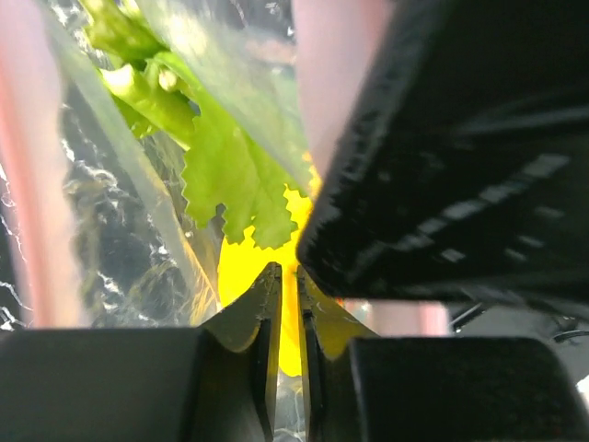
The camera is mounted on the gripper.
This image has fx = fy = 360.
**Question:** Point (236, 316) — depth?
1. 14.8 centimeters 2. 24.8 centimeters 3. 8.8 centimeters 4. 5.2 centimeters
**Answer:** 3

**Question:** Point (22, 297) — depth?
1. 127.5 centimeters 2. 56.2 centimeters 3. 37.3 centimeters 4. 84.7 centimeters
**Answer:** 3

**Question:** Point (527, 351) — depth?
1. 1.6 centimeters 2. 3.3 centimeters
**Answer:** 2

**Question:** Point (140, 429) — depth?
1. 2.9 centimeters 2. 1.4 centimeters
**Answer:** 1

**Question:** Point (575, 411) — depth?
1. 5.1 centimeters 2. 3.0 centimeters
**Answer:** 2

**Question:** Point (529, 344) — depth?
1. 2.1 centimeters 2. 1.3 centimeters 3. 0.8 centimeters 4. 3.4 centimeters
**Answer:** 4

